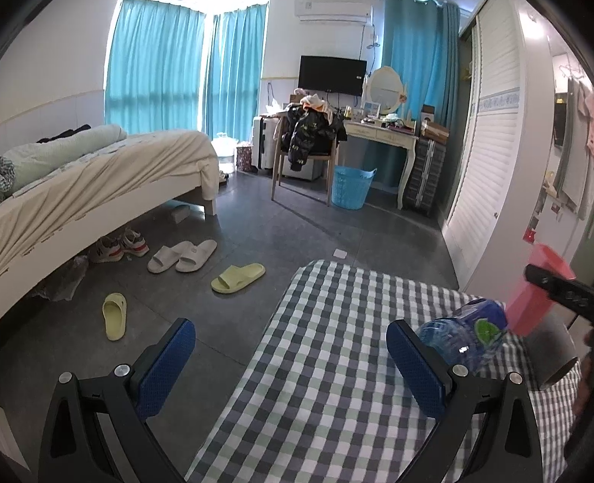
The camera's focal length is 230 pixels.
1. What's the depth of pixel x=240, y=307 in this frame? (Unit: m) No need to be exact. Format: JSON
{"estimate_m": 0.9}
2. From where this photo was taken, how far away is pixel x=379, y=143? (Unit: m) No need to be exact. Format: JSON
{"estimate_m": 2.2}
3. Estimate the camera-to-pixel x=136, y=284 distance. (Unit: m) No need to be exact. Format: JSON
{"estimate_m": 0.9}
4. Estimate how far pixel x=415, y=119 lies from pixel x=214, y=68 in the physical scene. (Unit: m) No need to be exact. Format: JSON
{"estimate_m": 2.8}
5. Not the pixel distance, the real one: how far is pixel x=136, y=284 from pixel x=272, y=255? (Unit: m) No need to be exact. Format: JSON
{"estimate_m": 0.7}
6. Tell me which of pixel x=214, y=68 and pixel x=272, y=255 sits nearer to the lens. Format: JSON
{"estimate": "pixel x=272, y=255"}
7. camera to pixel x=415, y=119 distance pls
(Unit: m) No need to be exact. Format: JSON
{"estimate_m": 1.9}
